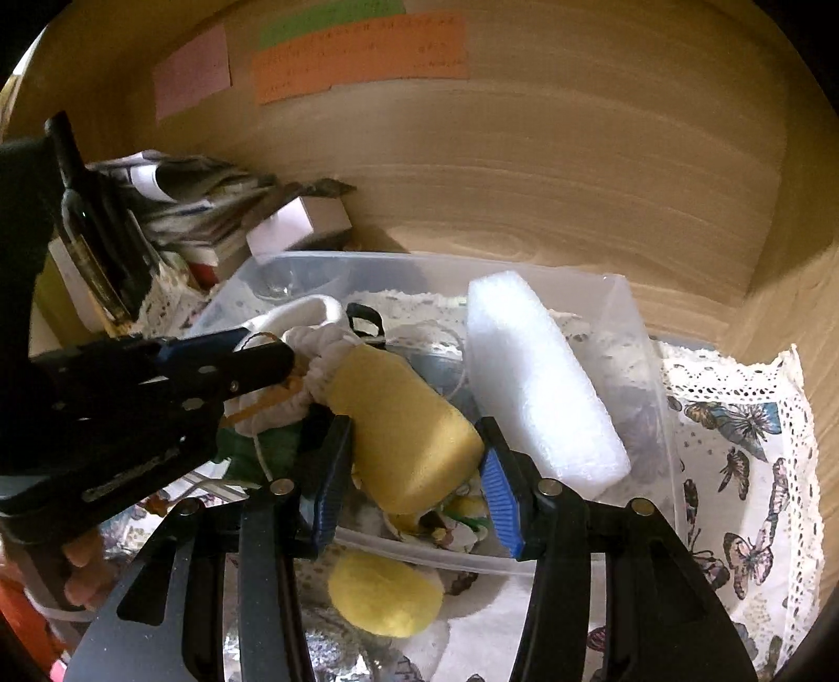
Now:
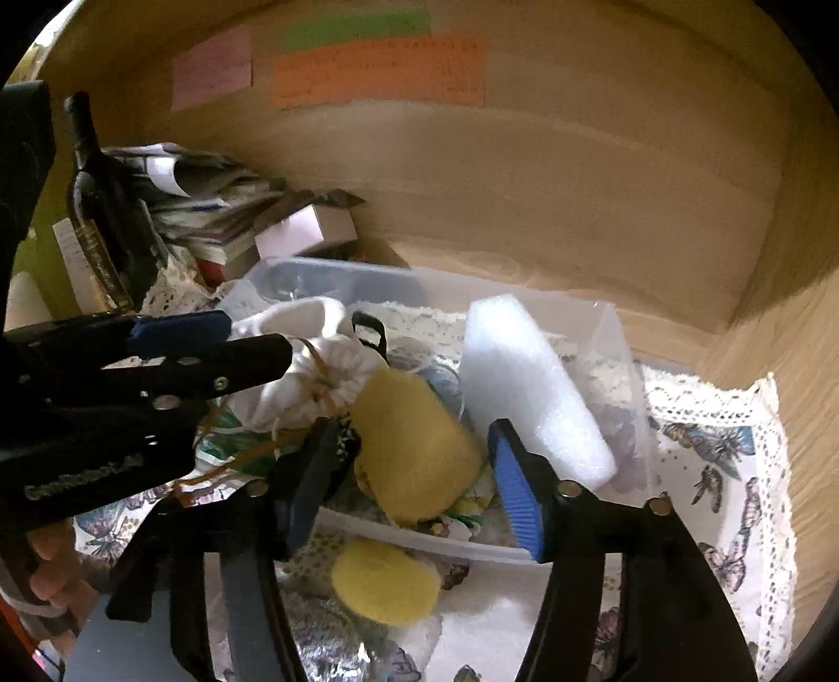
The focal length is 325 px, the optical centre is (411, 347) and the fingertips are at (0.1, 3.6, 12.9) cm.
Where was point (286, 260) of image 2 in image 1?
[277, 255]
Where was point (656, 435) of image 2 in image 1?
[678, 417]
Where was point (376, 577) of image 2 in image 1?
[374, 585]
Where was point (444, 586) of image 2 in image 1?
[451, 592]
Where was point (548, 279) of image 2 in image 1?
[554, 255]
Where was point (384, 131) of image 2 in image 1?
[368, 116]
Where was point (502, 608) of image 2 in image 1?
[514, 613]
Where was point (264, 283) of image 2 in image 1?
[256, 280]
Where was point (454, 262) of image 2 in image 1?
[454, 244]
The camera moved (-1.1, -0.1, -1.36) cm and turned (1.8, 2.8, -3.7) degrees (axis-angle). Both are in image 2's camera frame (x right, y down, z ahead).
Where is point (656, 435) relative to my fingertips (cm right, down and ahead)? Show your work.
In image 1: (678, 417)
Lens distortion: too large to triangulate
Estimated depth: about 18.5 cm
Right of the camera: about 18.3 cm
Down from the camera: about 6.6 cm
From the fingertips = (right, down, depth) - fingertips = (18.3, 6.6, 18.5) - (0.1, 3.6, 12.9) = (18.2, 3.0, 5.6) cm
Between the fingers? no
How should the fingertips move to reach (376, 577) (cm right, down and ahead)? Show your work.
In image 1: (374, 585)
Lens distortion: too large to triangulate
Estimated depth: about 10.6 cm
Right of the camera: about -1.4 cm
Down from the camera: about 9.2 cm
From the fingertips = (right, down, depth) - fingertips = (-1.4, 9.2, 10.6) - (0.1, 3.6, 12.9) = (-1.5, 5.6, -2.3) cm
Between the fingers? no
